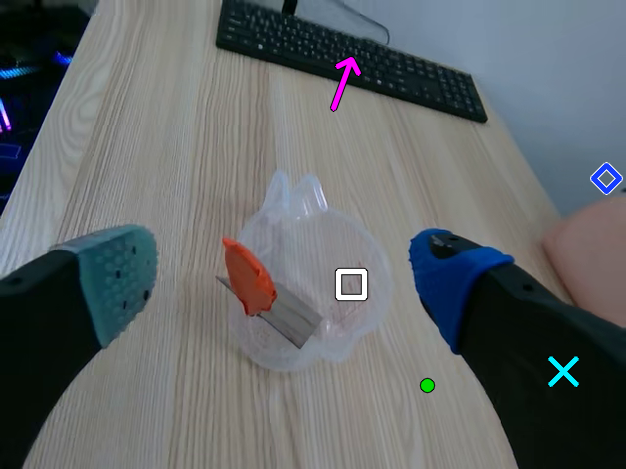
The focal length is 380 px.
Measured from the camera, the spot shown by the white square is 26.1 cm away.
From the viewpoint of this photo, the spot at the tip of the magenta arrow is 54.2 cm away.
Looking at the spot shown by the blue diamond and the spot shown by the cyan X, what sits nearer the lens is the spot shown by the cyan X.
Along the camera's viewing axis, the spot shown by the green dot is 29.3 cm out.
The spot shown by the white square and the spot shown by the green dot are 10.8 cm apart.
